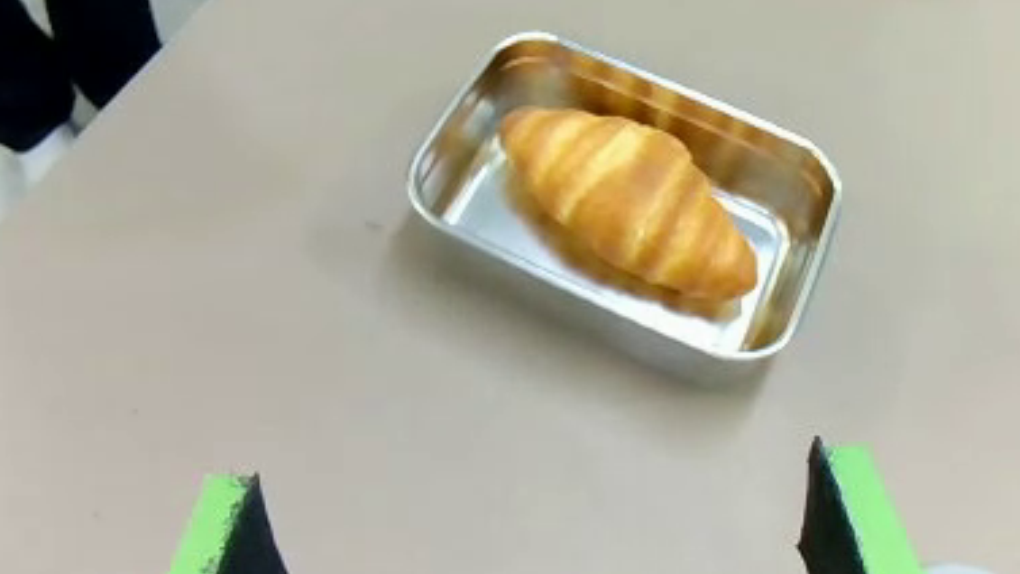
From the viewpoint of this photo, the croissant at [610, 180] is 45.8 cm away.
Along its longest axis, the croissant at [610, 180] measures 14.2 cm.
The croissant at [610, 180] is approximately 6.7 cm in width.
The container at [772, 180] has a depth from the camera of 48.0 cm.
